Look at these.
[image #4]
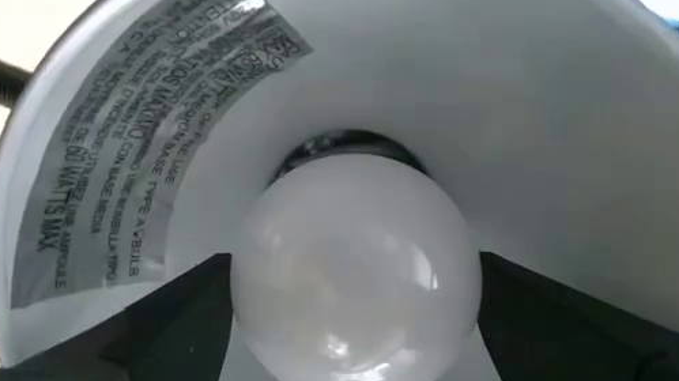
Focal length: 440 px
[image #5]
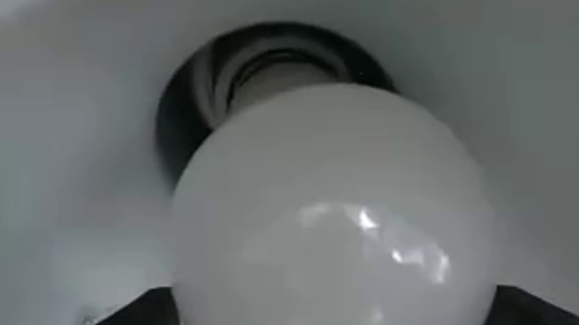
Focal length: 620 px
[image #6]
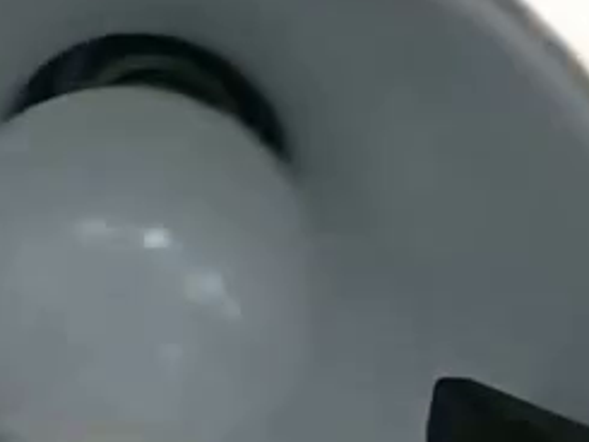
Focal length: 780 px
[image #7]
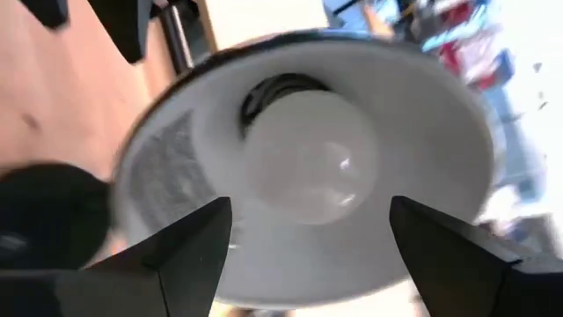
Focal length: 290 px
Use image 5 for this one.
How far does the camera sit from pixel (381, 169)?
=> 9.1 cm.
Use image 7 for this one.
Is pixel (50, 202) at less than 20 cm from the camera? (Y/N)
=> N.
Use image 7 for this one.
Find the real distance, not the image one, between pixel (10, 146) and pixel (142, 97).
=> 17.2 cm.
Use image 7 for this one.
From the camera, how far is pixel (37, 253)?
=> 28.6 cm.
